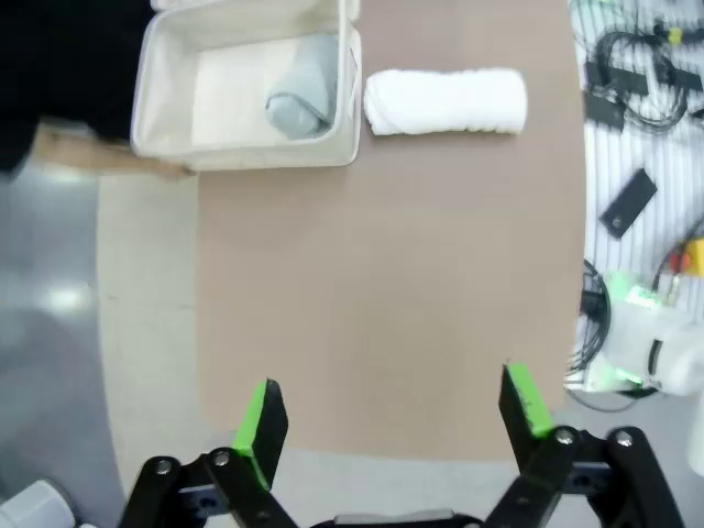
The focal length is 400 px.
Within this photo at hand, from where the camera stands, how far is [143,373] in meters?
1.623

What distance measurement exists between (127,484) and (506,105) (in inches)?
92.97

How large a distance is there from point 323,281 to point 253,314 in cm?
12.3

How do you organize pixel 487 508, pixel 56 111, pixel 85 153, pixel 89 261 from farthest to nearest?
pixel 89 261, pixel 487 508, pixel 85 153, pixel 56 111

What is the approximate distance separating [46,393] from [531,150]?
255.6 centimetres

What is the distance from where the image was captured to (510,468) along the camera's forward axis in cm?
143.7

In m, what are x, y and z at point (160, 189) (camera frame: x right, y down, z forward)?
(-0.804, -0.336, 1.544)

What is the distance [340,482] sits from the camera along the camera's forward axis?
1.528 metres

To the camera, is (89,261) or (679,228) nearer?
(679,228)

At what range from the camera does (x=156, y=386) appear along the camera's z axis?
161.7cm

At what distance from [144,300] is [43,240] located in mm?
788

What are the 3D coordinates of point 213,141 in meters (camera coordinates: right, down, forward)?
(-0.211, -0.199, 0.576)

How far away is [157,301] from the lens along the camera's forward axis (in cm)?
158.1

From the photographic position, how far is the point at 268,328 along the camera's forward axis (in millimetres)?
597

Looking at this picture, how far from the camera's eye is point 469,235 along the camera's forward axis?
547mm

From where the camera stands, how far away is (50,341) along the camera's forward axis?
172.8 cm

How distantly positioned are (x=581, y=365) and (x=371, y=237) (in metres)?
0.463

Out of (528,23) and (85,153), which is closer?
(528,23)

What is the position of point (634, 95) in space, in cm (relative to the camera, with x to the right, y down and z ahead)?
(57.0, -34.8, 59.9)

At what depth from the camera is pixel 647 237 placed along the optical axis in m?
0.634

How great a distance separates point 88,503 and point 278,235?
2.499m

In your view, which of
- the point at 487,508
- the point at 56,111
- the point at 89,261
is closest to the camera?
the point at 56,111
